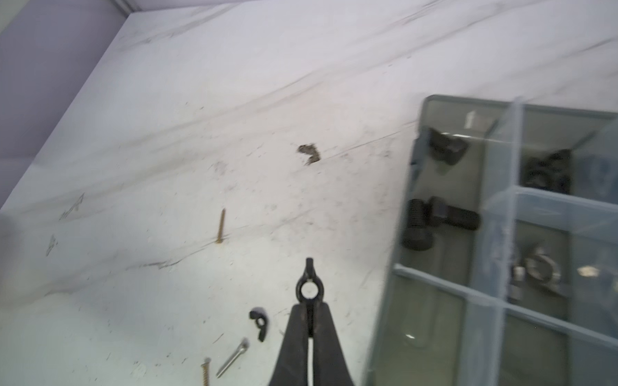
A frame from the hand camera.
> What distance is the box at column 429, row 326 from the camera at? Use meters.
0.195 m
> What's the distance from my viewpoint to the brass screw at column 221, row 225? Use meters.
0.276 m
> Give the depth of the surface at column 264, row 297 relative to the camera. Use meters.
0.238 m
> Report the depth value at the silver screw at column 233, row 357. Use meters.
0.224 m
> Where along the depth axis is the surface at column 93, row 116, counting from the camera? Use meters.
0.422 m
> I'd like the distance from the camera to the surface at column 355, row 204. Use meters.
0.245 m
> Please tell me the depth of the surface at column 325, row 259 as seen from the camera. Use meters.
0.235 m
> From the camera, how far is the surface at column 50, row 328? Use meters.
0.292 m
